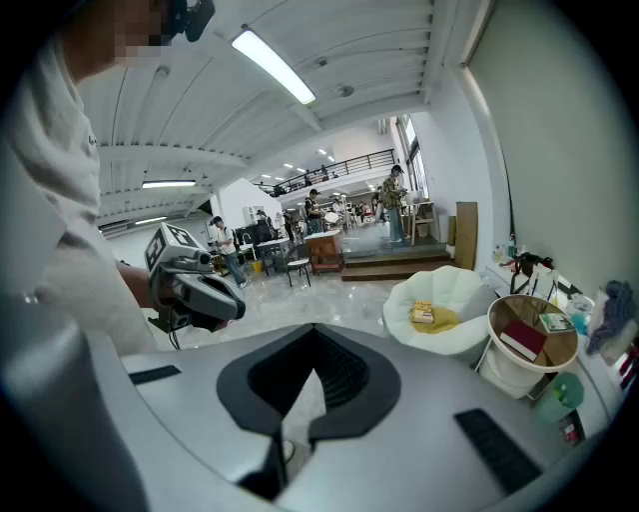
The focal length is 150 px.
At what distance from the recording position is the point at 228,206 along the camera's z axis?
4.36 m

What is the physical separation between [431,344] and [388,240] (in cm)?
287.4

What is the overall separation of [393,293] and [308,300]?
127.5cm

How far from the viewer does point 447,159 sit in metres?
1.75

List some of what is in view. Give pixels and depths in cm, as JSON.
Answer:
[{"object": "yellow book", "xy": [422, 312], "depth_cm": 102.1}]

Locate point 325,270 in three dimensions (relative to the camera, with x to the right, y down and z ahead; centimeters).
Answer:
(13.4, 35.6, 302.4)

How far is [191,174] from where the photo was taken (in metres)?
2.81

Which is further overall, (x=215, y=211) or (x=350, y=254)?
(x=215, y=211)

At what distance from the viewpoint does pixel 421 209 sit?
3123 millimetres

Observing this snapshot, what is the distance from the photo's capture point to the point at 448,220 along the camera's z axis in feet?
7.09

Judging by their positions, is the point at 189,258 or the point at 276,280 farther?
the point at 276,280

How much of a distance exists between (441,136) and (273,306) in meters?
3.86

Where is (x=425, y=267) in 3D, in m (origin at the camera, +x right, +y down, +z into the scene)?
(1.655, 0.228, 2.058)

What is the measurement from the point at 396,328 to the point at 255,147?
3967 mm

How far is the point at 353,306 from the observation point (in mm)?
1797

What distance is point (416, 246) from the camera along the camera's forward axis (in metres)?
2.54

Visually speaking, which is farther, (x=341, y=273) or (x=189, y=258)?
(x=341, y=273)

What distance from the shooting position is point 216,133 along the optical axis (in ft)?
6.11
